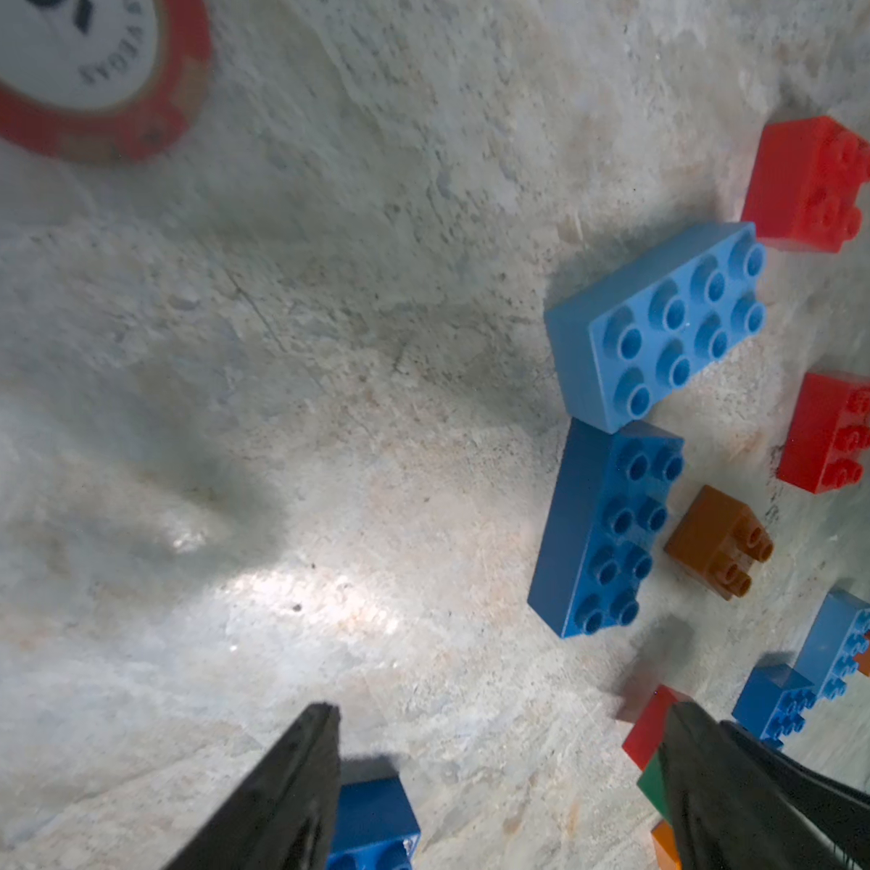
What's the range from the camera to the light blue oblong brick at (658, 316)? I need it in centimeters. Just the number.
12.6
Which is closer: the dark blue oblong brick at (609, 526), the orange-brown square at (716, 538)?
dark blue oblong brick
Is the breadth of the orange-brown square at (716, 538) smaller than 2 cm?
No.
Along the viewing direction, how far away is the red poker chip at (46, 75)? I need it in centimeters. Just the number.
7.1
